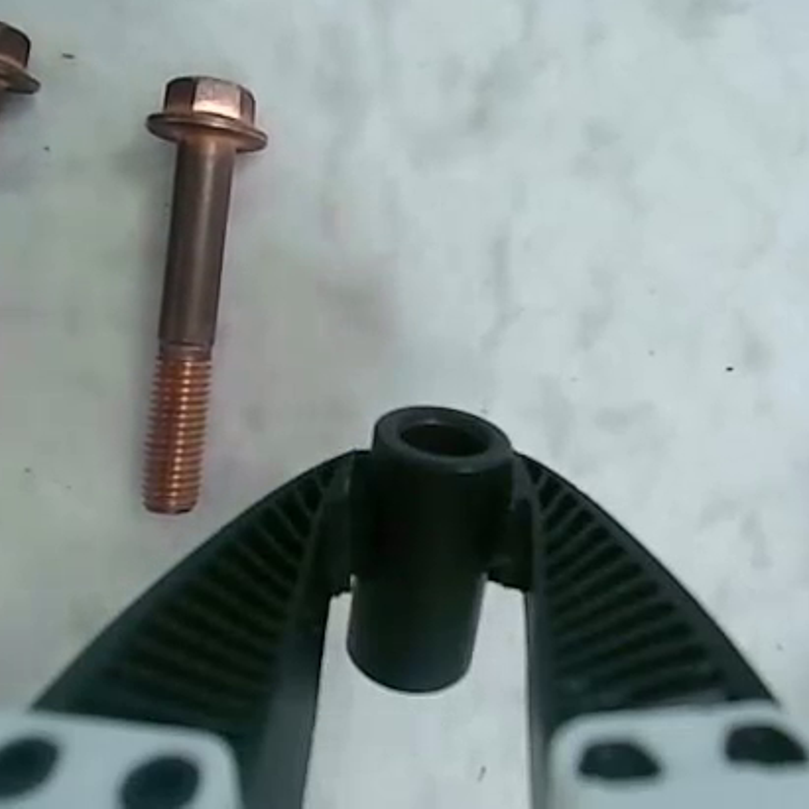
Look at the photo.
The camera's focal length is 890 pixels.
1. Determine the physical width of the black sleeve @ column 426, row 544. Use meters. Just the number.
0.020
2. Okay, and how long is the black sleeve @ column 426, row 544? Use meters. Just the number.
0.040
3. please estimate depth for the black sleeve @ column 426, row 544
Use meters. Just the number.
0.118
